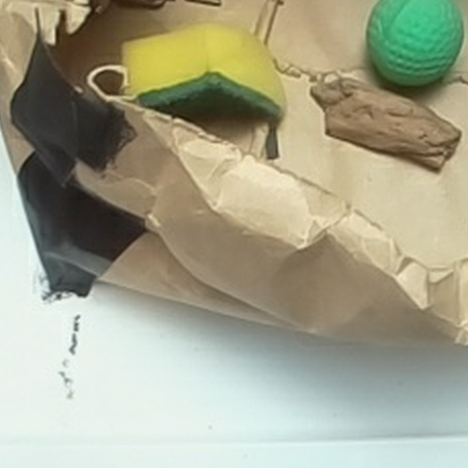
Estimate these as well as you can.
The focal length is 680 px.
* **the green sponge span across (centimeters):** 3.6
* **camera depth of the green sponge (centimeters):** 26.1
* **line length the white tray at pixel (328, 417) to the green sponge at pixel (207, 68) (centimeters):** 15.1
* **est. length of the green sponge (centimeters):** 6.6
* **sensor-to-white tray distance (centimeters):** 29.0
